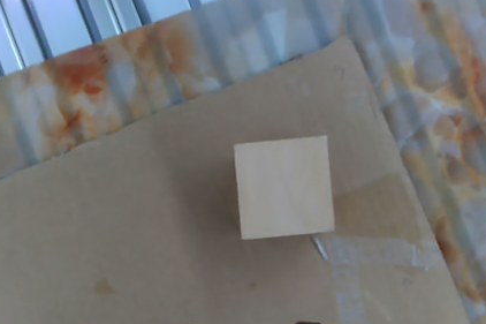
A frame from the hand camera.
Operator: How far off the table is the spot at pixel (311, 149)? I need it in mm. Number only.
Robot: 68
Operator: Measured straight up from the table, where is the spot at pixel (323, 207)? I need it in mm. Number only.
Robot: 67
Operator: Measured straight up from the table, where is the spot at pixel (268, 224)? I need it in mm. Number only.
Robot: 68
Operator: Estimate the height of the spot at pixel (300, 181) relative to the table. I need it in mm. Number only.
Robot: 68
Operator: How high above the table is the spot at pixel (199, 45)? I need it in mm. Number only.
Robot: 0
